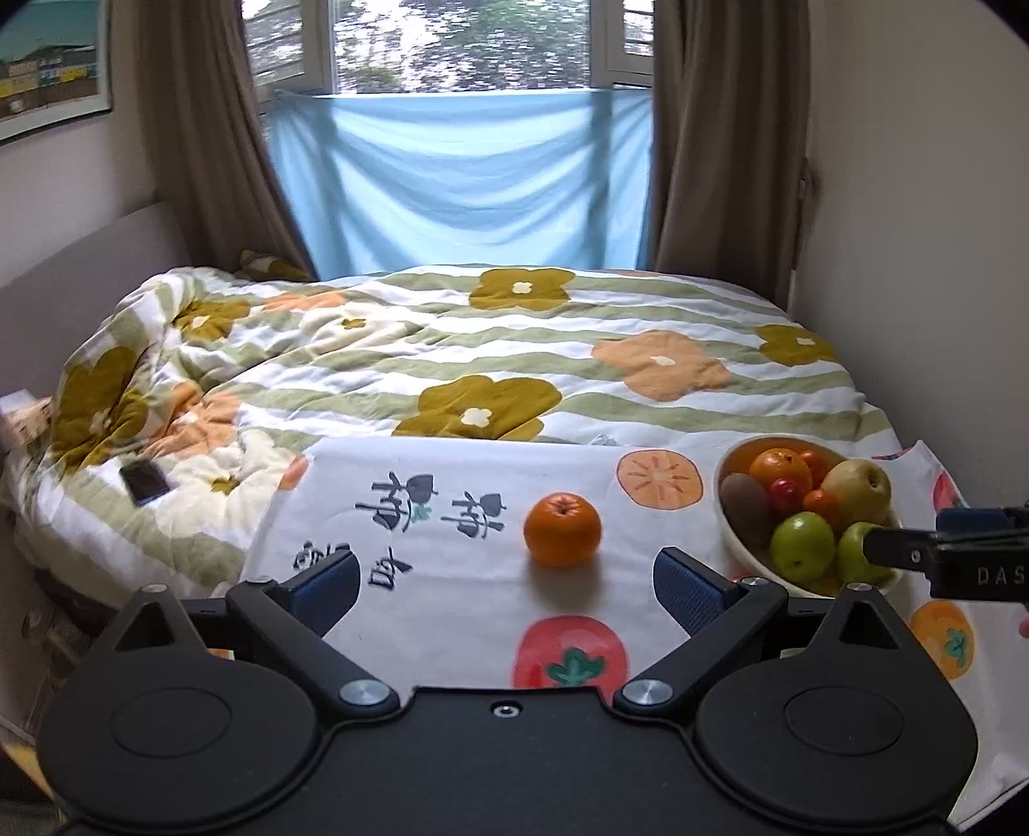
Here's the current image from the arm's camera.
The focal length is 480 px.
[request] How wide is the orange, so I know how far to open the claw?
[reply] 5.9 cm
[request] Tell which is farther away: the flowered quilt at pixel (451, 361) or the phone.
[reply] The flowered quilt
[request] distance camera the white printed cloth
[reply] 42.6 cm
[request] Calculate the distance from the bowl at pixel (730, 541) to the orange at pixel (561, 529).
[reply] 13.1 cm
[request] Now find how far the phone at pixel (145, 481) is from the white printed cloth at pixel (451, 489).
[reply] 67.2 cm
